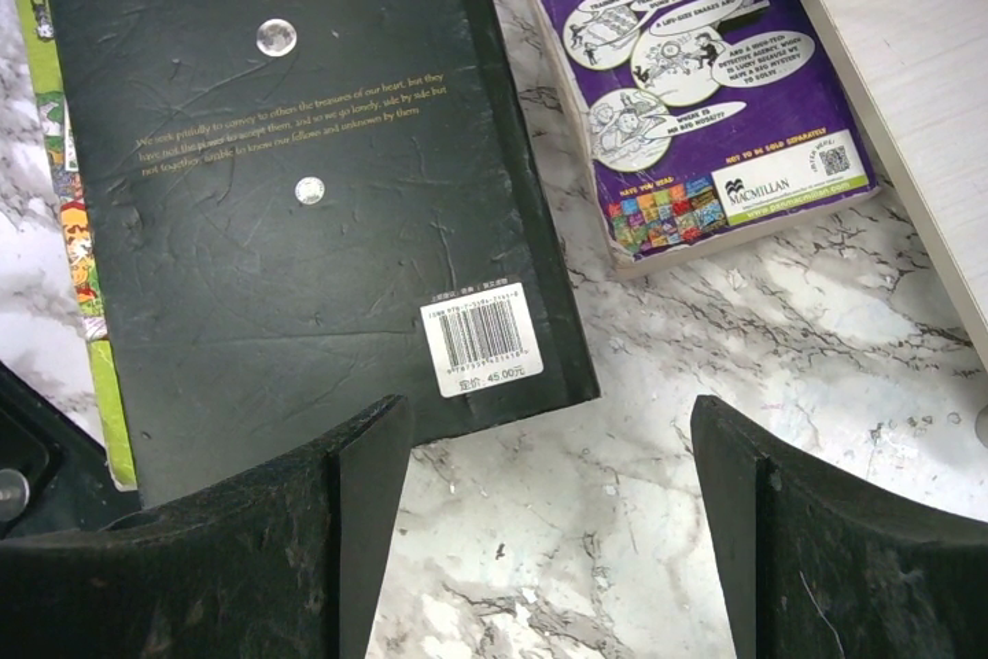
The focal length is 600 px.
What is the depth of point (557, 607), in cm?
29.8
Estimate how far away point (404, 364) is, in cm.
19.6
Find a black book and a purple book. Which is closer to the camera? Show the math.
Black book: pixel (330, 257), depth ≈ 19.9 cm
Purple book: pixel (706, 96), depth ≈ 28.7 cm
Compare the depths: 19.9 < 28.7
Answer: black book
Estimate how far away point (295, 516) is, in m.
0.085
